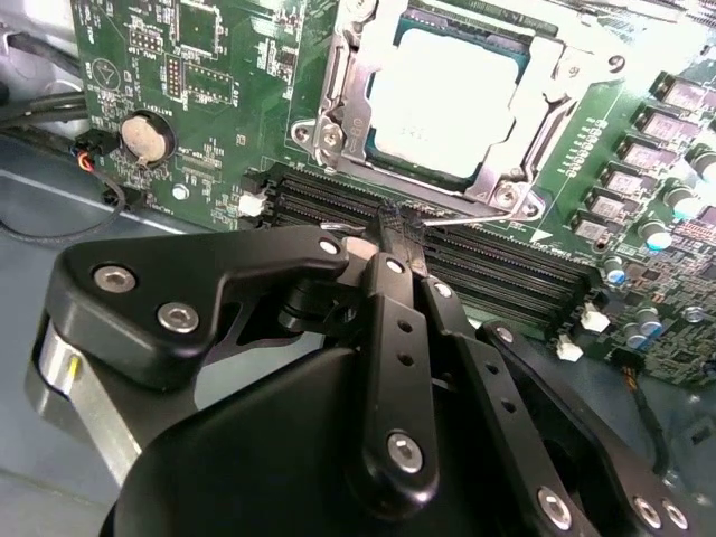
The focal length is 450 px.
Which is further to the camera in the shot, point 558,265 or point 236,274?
point 558,265

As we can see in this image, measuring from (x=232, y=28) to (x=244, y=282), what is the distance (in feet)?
0.37

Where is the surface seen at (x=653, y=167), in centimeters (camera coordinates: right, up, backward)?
(10.3, 3.4, -15.2)

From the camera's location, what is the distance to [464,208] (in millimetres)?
177

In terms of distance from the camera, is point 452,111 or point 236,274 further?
point 452,111

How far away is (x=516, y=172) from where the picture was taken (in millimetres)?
160

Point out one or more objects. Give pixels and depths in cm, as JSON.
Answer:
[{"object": "cpu", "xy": [448, 94], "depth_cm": 14.7}, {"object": "motherboard", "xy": [225, 67], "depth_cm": 16.6}]

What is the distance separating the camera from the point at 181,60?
0.552 ft

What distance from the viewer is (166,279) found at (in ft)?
0.25

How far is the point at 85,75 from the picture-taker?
0.18 m

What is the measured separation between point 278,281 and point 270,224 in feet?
0.33

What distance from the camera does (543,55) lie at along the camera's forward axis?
0.14 m

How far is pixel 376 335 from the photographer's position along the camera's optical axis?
3.34 inches

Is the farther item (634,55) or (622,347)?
(622,347)

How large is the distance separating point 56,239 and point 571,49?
0.673 ft

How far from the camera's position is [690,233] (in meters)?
0.16

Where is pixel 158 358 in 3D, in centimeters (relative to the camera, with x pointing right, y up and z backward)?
(-2.9, -1.4, -6.6)

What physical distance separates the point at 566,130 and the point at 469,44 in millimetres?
46
